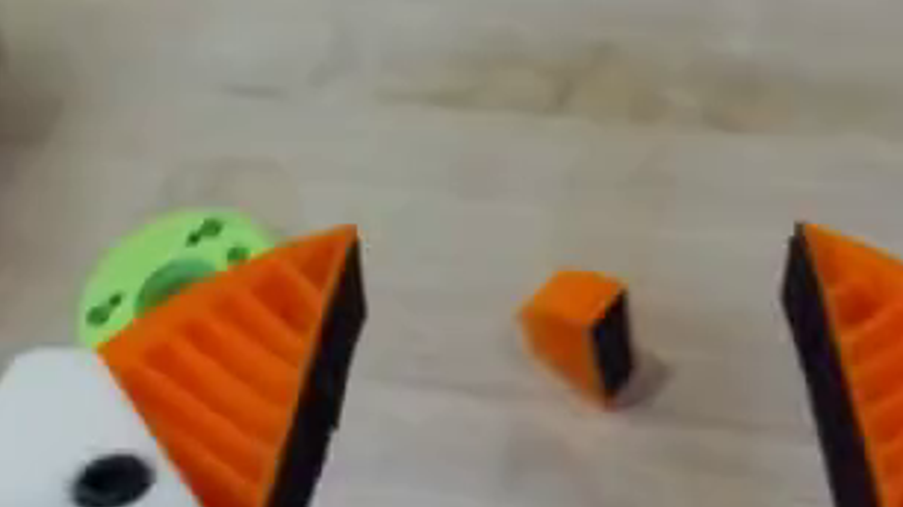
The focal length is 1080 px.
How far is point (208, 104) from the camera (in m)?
0.52
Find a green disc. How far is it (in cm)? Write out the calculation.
Location: (202, 240)
Edge pixels: (79, 309), (246, 215)
Size in the image = sqrt((246 - 79)^2 + (309 - 215)^2) = 192 px
Physical size ≈ 7.7 cm
Distance from the camera = focal length * physical size / size in the image = 1080 * 7.7 / 192 = 43.3 cm
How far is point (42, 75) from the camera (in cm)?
53.9
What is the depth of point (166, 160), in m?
0.51
